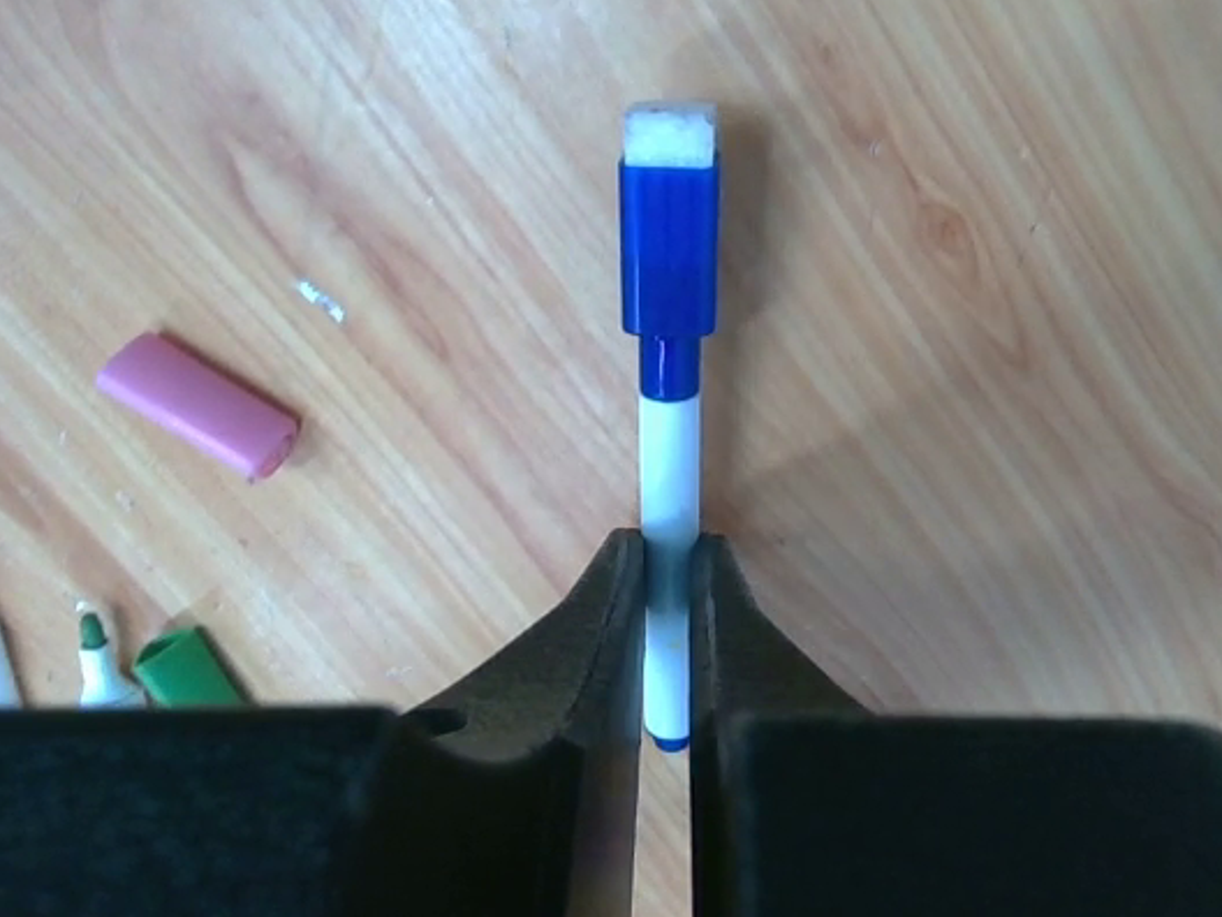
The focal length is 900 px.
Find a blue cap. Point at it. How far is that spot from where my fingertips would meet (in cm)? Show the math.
Where the fingertips would meet: pixel (671, 557), depth ≈ 14.9 cm
Blue cap: pixel (667, 202), depth ≈ 11.4 cm
Ahead = object depth − fingertip depth = 11.4 − 14.9 = -3.5 cm
Right of the fingertips ≈ 0.1 cm
Down from the fingertips ≈ -5.0 cm
Straight-line distance = √(ahead² + right² + down²) = √((-3.5)² + 0.1² + (-5.0)²) = 6.1 cm
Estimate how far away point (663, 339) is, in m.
0.12
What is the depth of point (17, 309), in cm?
16.0
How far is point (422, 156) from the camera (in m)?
0.14
